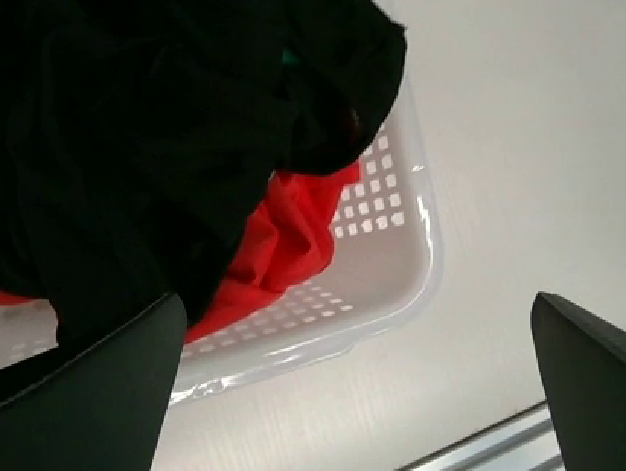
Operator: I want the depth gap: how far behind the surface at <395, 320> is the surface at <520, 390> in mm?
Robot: Roughly 142mm.
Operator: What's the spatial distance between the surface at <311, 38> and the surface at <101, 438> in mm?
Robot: Roughly 208mm.
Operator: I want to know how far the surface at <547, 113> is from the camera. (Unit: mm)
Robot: Roughly 469mm.
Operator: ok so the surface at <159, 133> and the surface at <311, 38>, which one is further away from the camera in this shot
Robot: The surface at <311, 38>.
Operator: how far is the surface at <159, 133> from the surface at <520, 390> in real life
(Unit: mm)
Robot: Roughly 337mm.
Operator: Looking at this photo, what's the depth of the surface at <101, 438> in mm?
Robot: Roughly 107mm.
